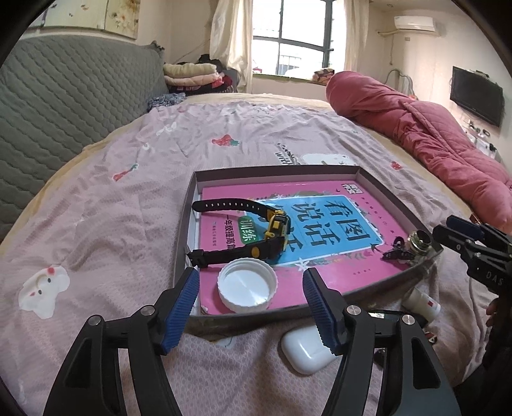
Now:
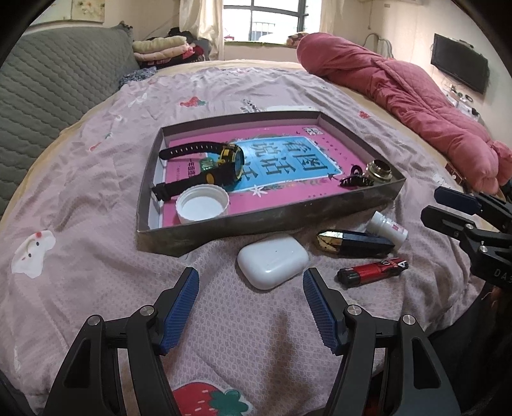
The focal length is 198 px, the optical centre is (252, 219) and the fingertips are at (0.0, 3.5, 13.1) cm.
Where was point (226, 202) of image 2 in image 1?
[274, 284]
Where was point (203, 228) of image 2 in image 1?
[252, 318]
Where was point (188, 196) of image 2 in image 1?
[230, 270]
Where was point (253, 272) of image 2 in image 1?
[298, 359]
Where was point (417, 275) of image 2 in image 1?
[443, 348]
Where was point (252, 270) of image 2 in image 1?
[297, 357]
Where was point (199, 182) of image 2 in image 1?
[243, 255]
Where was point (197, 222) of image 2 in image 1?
[245, 312]
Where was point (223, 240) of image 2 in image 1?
[270, 326]
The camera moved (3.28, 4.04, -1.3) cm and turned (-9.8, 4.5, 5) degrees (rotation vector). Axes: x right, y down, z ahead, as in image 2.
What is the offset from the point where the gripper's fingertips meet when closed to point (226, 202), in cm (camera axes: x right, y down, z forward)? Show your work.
In image 1: (274, 284)
Lens distortion: small
Corrected for the turn = (274, 284) rotated by (9.8, -4.5, -5) degrees = (262, 247)
Shift in y = 247 - 202 = 45 px
Pixels from centre = 247 - 219 = 28 px
Depth = (focal length * move down - pixels from centre * move ahead) / shift = (198 * 4.04 - 28 * (-1.3)) / 45 = (799.92 - (-36.4)) / 45 = 836.32 / 45 = 18.6 cm
Right of the camera = (x - centre x) * depth / focal length = (226 - 252) * 18.6 / 198 = -2.4 cm
Down from the camera = (y - centre y) * depth / focal length = (202 - 219) * 18.6 / 198 = -1.6 cm
From the fingertips = (right, down, depth) - fingertips = (-2.4, -1.6, 18.6) - (0.0, 3.5, 13.1) = (-2.4, -5.1, 5.5) cm
Between the fingers? no
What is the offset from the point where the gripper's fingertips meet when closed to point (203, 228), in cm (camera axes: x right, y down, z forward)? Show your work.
In image 1: (252, 318)
Lens distortion: too large to triangulate
Depth by eye ≈ 15.1 cm
Right of the camera ≈ -3.9 cm
Down from the camera ≈ 0.7 cm
From the fingertips = (right, down, depth) - fingertips = (-3.9, 0.7, 15.1) - (0.0, 3.5, 13.1) = (-3.9, -2.8, 2.0) cm
Between the fingers? no
